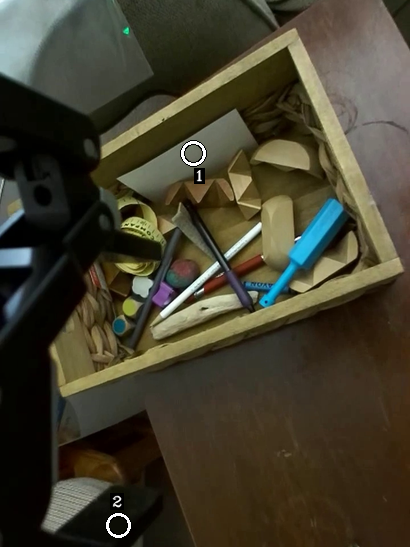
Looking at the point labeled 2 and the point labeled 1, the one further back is the point labeled 1.
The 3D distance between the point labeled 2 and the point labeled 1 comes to 34 centimetres.
